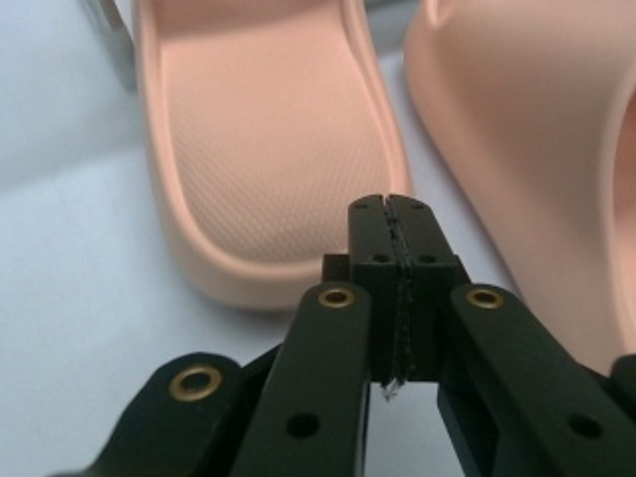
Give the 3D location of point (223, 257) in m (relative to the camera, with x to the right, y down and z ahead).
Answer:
(-0.028, 0.006, 0.132)

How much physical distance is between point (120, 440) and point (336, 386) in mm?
27

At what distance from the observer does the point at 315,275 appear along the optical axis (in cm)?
12.2

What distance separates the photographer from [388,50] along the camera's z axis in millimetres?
212

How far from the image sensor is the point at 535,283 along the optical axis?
0.431ft

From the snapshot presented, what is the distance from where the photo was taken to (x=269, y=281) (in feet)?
0.403

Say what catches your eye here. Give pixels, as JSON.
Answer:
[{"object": "back slide", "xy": [265, 150]}]

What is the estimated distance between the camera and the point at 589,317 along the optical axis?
11.4 cm

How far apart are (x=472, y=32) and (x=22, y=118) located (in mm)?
186

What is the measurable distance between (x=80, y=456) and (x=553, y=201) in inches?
5.97

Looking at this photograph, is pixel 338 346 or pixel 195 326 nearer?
pixel 338 346

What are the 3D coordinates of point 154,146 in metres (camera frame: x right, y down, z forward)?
(-0.059, -0.033, 0.160)

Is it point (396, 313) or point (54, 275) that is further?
point (54, 275)

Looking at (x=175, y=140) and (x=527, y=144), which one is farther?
(x=175, y=140)

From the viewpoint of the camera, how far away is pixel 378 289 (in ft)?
0.264

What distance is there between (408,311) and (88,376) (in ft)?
0.349

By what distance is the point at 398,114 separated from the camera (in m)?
0.189

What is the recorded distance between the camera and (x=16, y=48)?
21.7 cm
